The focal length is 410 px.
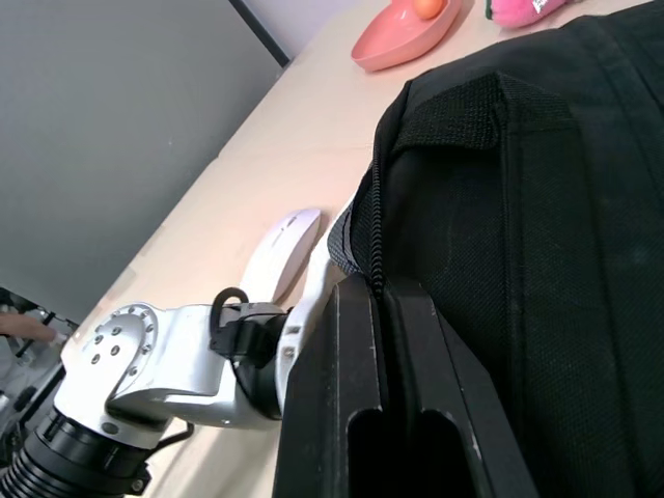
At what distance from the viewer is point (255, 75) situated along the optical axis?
876 mm

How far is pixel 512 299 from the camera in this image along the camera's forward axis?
0.089m

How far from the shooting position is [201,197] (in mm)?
649

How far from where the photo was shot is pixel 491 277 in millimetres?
95

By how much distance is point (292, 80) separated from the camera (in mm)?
744

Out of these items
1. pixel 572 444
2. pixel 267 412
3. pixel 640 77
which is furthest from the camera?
pixel 267 412

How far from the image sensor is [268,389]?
181 millimetres

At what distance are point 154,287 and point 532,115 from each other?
0.521 metres

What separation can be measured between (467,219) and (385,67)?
18.68 inches

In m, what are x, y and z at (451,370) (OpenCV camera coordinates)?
(0.019, 0.019, 0.064)

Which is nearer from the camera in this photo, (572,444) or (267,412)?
(572,444)

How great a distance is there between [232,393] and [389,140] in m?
0.129

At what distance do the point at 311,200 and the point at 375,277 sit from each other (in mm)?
343

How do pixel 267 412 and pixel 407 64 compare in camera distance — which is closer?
pixel 267 412

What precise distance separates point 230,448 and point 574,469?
260 millimetres

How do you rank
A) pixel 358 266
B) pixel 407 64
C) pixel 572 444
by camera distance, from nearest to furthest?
pixel 572 444 < pixel 358 266 < pixel 407 64

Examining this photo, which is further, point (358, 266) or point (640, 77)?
point (640, 77)

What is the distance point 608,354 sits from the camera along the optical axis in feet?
0.263

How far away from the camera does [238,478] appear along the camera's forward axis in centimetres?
26.5

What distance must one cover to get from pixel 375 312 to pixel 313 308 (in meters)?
0.100

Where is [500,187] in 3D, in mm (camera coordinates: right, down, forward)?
(44, -15, 107)

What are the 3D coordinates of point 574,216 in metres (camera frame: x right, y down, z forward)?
(0.060, -0.007, 0.100)

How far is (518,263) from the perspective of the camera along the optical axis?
0.093m
